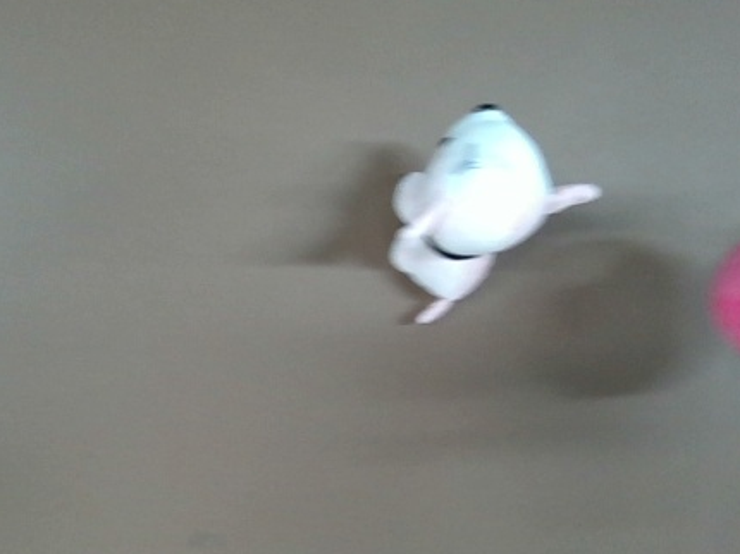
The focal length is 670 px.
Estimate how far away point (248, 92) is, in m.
0.61
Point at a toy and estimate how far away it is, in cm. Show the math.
Pixel: (481, 196)
Opposite edges: (431, 156), (504, 250)
Apparent span = √((504 − 431)² + (250 − 156)²) = 119 px
True span ≈ 9.5 cm
Distance from the camera = focal length × true span ÷ apparent span = 670 × 9.5 ÷ 119 = 53.5 cm
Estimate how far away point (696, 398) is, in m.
0.74
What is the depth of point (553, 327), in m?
0.70
